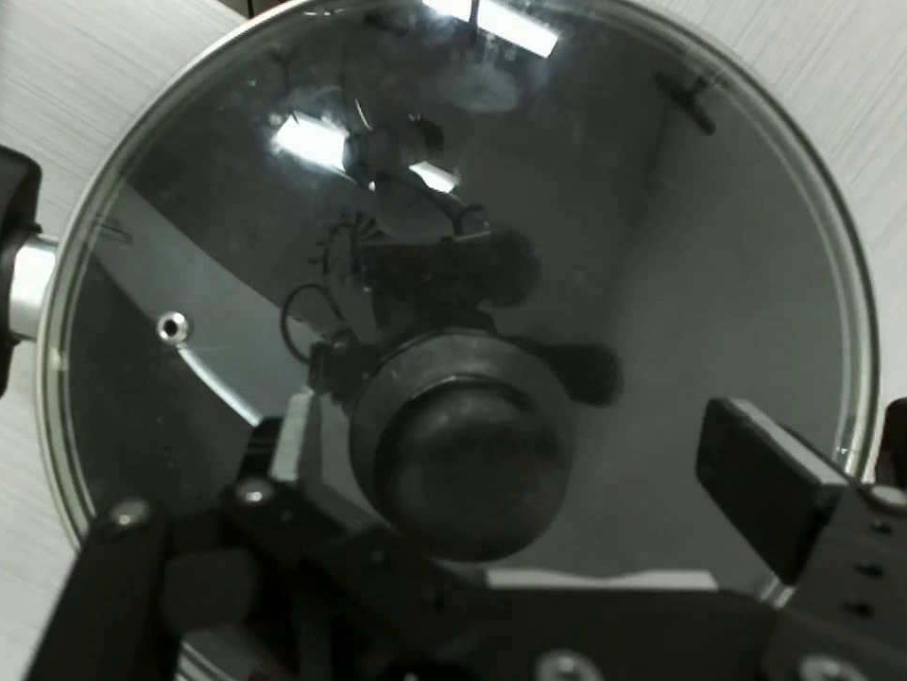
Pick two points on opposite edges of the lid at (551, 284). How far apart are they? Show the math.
True size ≈ 23.1 cm
Edge pixels: (67, 242), (872, 312)
Size in pixels = √((872 − 67)² + (312 − 242)²) = 808 px
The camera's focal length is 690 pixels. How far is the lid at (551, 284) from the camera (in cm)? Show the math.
Depth = focal length × true size ÷ size in pixels = 690 × 23.1 ÷ 808 = 19.7 cm
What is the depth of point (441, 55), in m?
0.182
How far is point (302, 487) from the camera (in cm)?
12.2
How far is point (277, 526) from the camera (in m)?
0.107
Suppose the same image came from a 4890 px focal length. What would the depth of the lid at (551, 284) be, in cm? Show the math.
Depth = focal length × true size ÷ size in pixels = 4890 × 23.1 ÷ 808 = 139.8 cm
